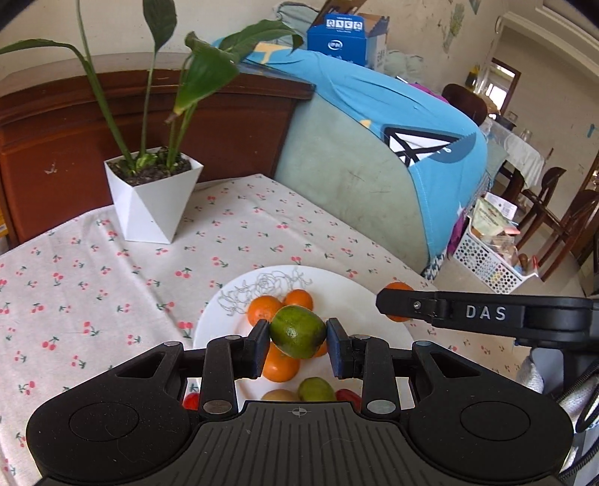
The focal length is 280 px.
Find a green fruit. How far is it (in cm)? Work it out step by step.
Position in the image: (298, 331)
Edges: (274, 316), (319, 346)
Span in the image = sqrt((319 - 274)^2 + (346 - 316)^2) = 54 px
True span: about 2.8 cm
Distance from the camera = focal length * true span / span in the image = 280 * 2.8 / 54 = 14.5 cm
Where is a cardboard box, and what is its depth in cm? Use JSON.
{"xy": [340, 33], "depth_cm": 43.2}
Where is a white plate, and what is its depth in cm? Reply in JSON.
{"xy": [340, 297], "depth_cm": 28.7}
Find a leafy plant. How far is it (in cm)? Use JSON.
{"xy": [209, 68], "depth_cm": 9.8}
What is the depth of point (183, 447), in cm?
4.4
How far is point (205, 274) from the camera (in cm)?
27.1
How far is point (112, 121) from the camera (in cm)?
19.8
